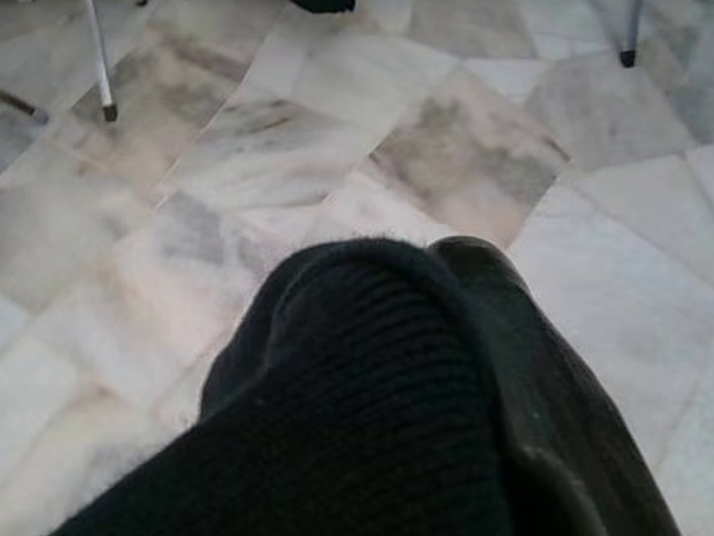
The depth of point (498, 93) is 49.1 inches.
From where the picture was taken, point (566, 126) is about 46.7 inches away.
The range from the camera to point (625, 166) is 44.0 inches.
